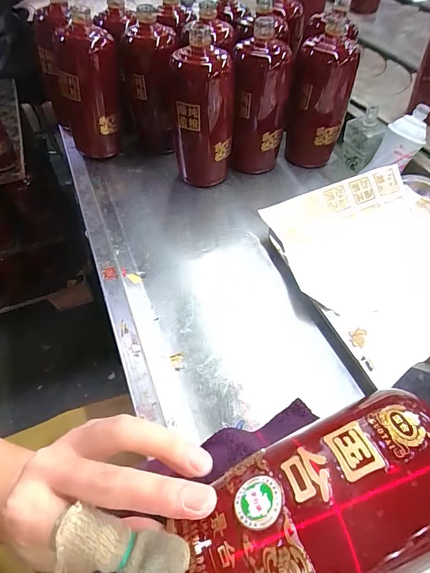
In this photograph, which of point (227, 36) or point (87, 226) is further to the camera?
point (227, 36)

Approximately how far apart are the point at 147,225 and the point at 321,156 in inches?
12.34

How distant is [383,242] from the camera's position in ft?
1.456

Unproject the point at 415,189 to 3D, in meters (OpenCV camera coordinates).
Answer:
(0.280, -0.136, 0.491)

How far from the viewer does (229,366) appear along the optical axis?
0.356 metres

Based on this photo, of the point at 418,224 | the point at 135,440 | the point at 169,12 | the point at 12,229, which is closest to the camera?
the point at 135,440

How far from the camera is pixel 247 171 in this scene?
57.0 cm

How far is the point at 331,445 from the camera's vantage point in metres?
0.188

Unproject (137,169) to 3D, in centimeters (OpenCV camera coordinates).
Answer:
(-12.6, -18.8, 57.7)

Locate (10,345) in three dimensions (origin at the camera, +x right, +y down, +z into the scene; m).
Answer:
(-0.669, 0.191, 1.189)

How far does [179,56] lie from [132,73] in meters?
0.100

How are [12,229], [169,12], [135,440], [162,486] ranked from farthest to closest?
[12,229] → [169,12] → [135,440] → [162,486]

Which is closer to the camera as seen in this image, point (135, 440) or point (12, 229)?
point (135, 440)

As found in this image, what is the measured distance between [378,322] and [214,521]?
271 mm

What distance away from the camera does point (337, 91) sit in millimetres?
510

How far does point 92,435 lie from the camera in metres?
0.198

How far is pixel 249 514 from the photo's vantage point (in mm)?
180

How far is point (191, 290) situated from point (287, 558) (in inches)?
11.10

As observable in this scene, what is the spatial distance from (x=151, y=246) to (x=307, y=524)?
1.165 ft

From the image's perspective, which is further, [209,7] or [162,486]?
[209,7]

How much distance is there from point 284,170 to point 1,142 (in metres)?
0.680

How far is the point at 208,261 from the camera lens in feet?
1.447

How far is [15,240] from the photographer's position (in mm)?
1021
